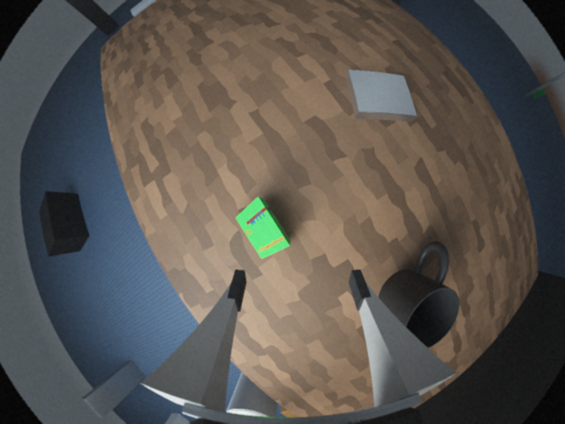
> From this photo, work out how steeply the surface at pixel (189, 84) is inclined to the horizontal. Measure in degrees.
0
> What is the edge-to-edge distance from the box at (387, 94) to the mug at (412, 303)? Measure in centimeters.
15.1
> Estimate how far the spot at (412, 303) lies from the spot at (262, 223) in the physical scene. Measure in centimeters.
16.7
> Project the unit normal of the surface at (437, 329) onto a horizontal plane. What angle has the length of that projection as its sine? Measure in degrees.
90
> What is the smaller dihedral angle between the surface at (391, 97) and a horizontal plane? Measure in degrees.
0
